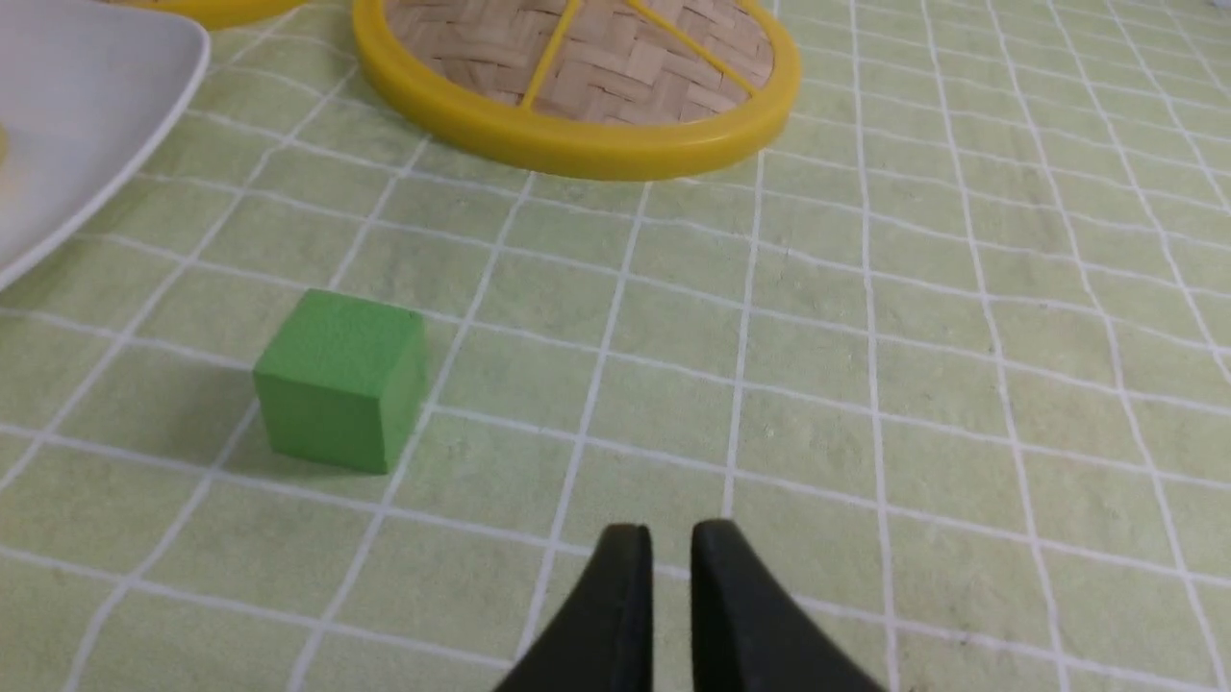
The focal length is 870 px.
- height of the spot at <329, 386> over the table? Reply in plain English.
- Measured up from the table, the spot at <329, 386> is at 3.4 cm.
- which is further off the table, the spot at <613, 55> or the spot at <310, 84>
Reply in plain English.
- The one that's higher is the spot at <613, 55>.
